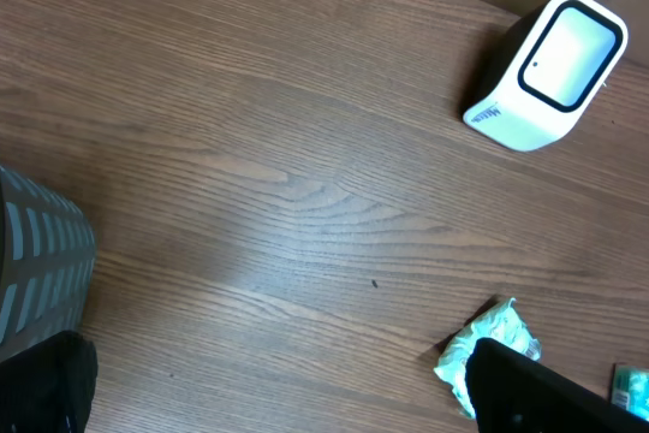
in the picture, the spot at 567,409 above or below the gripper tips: below
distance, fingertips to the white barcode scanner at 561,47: 41.7 centimeters
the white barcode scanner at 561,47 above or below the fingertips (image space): above
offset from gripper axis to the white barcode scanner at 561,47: 26.3 centimeters right / 5.6 centimeters up
